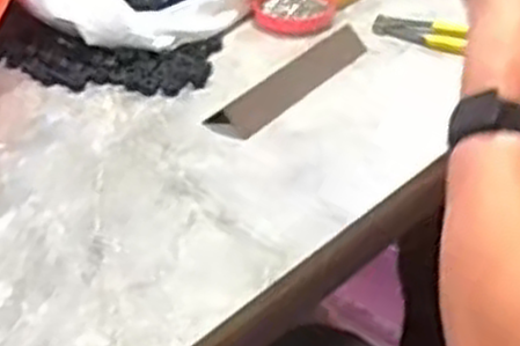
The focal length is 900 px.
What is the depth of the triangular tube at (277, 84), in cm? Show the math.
Edges: (216, 133), (358, 35)
Real size ~ 17.4 cm
Apparent size = sqrt((358 - 216)**2 + (133 - 35)**2) = 173 px
Depth = focal length * real size / apparent size = 900 * 17.4 / 173 = 90.5 cm
